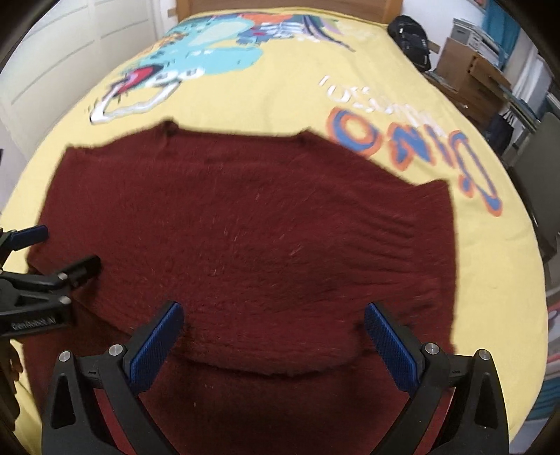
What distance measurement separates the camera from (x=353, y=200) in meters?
0.181

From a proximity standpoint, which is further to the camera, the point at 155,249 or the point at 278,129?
the point at 278,129

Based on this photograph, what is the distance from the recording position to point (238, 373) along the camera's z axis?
12.5 centimetres

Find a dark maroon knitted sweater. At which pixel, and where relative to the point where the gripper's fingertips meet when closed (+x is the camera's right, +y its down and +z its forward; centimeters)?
(245, 245), offset (-2.5, -3.2, 3.4)

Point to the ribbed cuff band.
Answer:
[396,228]

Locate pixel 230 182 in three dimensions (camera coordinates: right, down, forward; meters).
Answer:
(-0.041, -0.050, 0.185)

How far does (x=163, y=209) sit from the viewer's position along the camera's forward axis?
175 mm

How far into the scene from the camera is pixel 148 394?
10.9 centimetres

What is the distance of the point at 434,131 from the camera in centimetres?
29.6

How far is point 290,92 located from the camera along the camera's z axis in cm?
29.3

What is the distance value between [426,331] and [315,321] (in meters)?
0.097

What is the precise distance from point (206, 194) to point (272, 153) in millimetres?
78

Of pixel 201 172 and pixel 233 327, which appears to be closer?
pixel 233 327

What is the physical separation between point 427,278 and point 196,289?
0.615 feet

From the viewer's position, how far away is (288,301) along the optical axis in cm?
14.7

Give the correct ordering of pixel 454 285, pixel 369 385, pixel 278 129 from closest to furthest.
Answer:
pixel 369 385
pixel 454 285
pixel 278 129

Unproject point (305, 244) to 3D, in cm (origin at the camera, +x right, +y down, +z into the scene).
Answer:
(2.2, 0.4, 16.4)

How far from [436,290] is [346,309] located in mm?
88

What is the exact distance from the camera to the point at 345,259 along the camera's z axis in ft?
0.523
